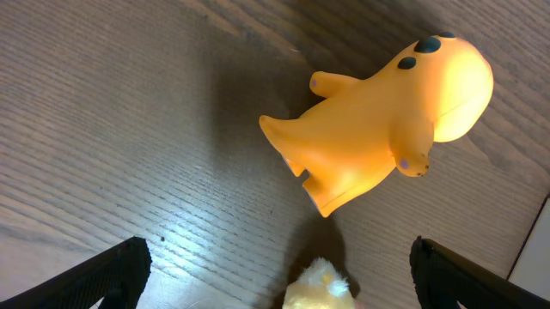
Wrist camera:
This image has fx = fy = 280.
Operator: Before approaching the yellow duck plush at (320, 291), how far must I move horizontally and vertically to be lined up, in inches?
Robot: right by 1.1 in, down by 3.2 in
Operator: what's the side-to-side gap from the fingers to the orange toy
Give it in inches.
Robot: right by 2.0 in
Operator: how far forward must the claw go to be level with the yellow duck plush at (320, 291)
Give it in inches.
Robot: 1.9 in
Operator: To get the orange toy straight ahead of the gripper, up or down in its camera view?
Robot: up
